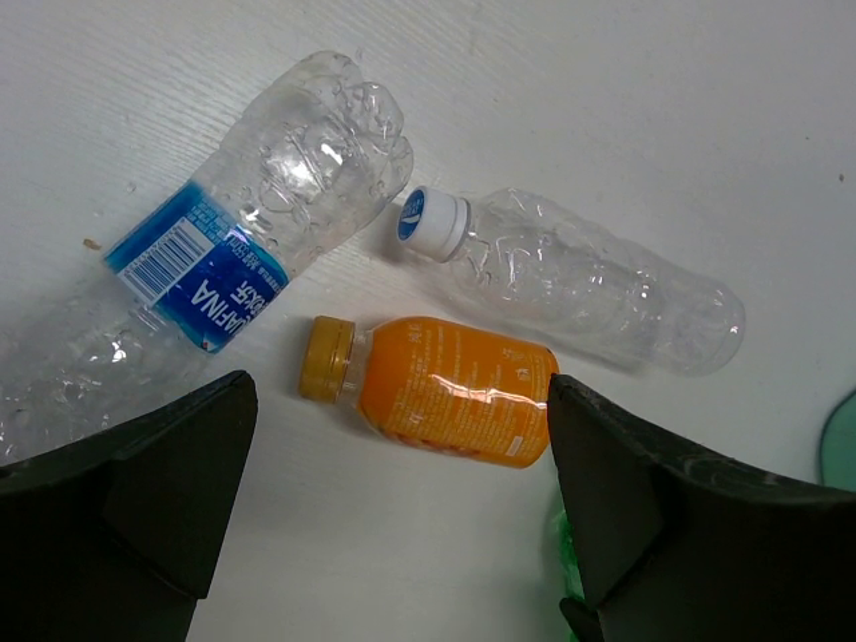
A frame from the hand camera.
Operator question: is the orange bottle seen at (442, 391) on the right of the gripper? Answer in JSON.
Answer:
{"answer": true}
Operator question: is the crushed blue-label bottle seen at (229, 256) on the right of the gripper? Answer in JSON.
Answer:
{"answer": false}
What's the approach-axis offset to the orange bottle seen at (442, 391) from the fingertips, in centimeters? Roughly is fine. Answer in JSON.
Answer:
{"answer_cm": 4}
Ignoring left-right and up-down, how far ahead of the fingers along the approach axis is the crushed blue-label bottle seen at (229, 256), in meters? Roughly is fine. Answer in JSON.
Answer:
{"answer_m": 0.06}
